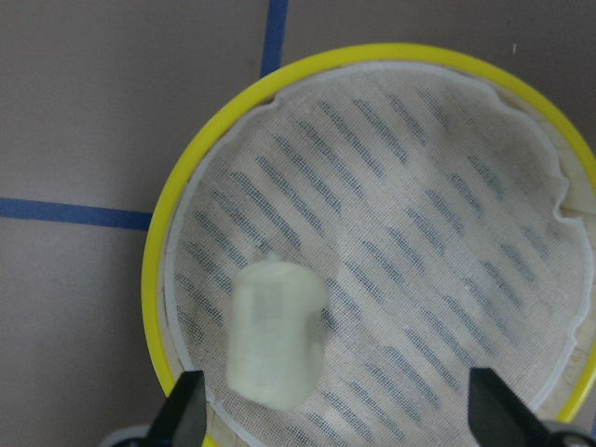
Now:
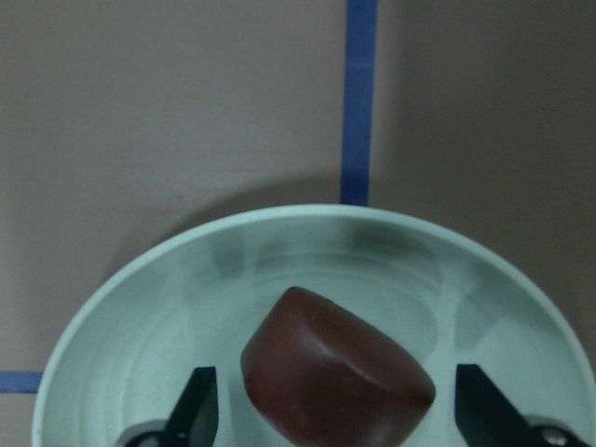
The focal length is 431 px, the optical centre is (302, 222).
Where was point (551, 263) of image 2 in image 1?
out of view
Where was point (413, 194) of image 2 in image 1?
out of view
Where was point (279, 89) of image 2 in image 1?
out of view
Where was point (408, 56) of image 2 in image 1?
out of view
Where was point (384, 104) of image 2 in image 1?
out of view
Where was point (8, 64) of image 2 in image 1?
out of view
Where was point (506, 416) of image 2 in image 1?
on the gripper
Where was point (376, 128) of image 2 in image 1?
out of view
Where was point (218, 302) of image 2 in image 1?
out of view
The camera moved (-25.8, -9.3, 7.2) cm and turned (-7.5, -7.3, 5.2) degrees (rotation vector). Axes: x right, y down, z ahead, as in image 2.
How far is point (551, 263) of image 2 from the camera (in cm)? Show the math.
Same point in image 1: out of view, so can't triangulate
Depth ≈ 15.8 cm
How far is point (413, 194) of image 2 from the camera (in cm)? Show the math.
Same point in image 1: out of view, so can't triangulate
Depth ≈ 15.2 cm
